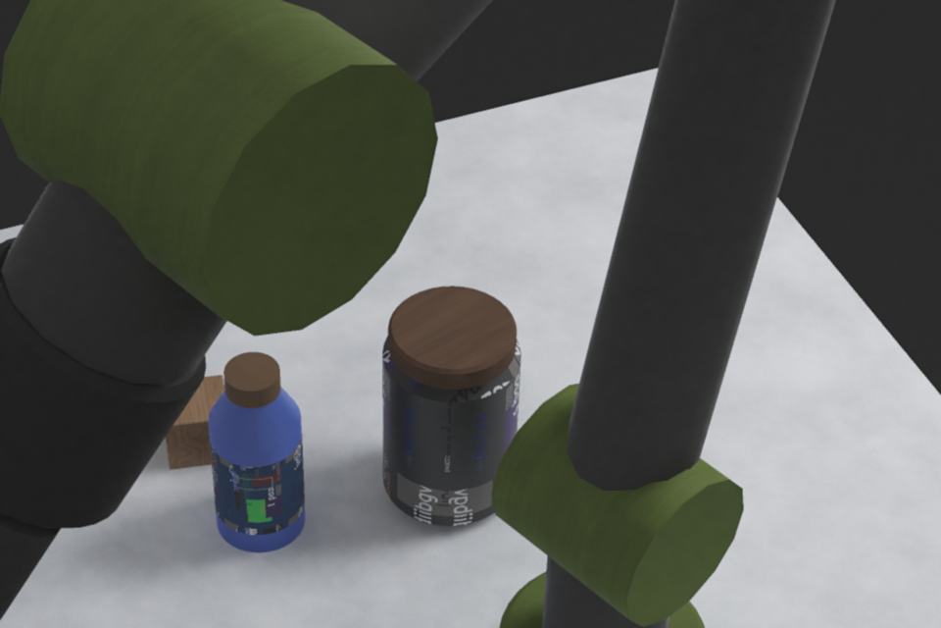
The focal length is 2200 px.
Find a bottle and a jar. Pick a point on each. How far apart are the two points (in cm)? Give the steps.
Bottle: at (257, 456), depth ≈ 117.7 cm
Jar: at (448, 402), depth ≈ 117.3 cm
Offset in the image plane ≈ 10.6 cm
Depth offset = 117.7 - 117.3 = 0.4 cm
Distance = √(offset in the image plane² + depth offset²) = √(10.6² + 0.4²) = 10.6 cm
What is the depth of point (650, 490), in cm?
103.0
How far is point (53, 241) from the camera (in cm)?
61.3
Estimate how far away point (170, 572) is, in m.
1.218
